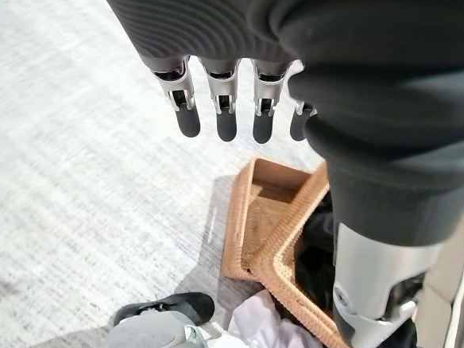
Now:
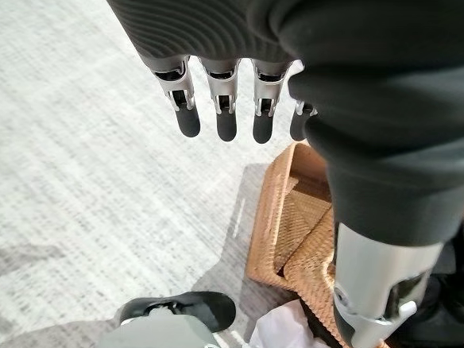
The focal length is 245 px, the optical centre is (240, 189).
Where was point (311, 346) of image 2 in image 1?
[278, 326]
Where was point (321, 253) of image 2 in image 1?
[274, 250]
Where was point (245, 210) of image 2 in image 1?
[217, 217]
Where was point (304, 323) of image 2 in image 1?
[272, 308]
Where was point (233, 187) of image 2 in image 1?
[205, 198]
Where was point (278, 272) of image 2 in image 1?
[247, 268]
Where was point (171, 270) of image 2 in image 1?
[155, 277]
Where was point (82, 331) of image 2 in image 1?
[81, 339]
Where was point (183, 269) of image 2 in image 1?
[165, 275]
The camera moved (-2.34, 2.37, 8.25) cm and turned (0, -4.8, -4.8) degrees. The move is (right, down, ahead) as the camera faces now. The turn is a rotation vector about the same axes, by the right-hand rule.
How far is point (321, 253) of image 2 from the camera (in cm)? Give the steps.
Same point in image 1: (274, 250)
Lens distortion: small
Without the rotation = (274, 250) rotated by (0, 4.8, 4.8) degrees = (290, 254)
Shift in x = 290 - 321 = -31 px
Pixels from centre = 290 - 240 = 50 px
Depth = (focal length · move right - pixels from centre · move ahead) / shift = (245 · (-2.34) - 50 · 8.25) / (-31) = (-573.3 - 412.5) / (-31) = -985.8 / (-31) = 31.8 cm
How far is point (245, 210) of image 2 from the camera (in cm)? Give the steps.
Same point in image 1: (217, 217)
Lens distortion: small
Without the rotation = (217, 217) rotated by (0, 4.8, 4.8) degrees = (235, 216)
Shift in x = 235 - 245 = -10 px
Pixels from centre = 235 - 240 = -5 px
Depth = (focal length · move right - pixels from centre · move ahead) / shift = (245 · (-2.34) - (-5) · 8.25) / (-10) = (-573.3 - (-41.25)) / (-10) = -532.05 / (-10) = 53.2 cm
